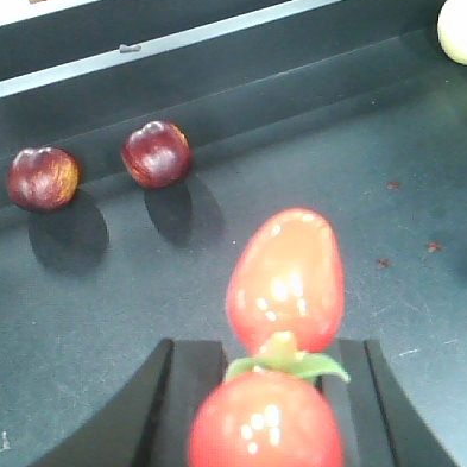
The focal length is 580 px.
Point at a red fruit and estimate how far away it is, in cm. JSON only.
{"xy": [264, 447], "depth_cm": 7.6}
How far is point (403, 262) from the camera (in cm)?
50.6
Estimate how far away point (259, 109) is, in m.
0.637
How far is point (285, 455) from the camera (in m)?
0.076
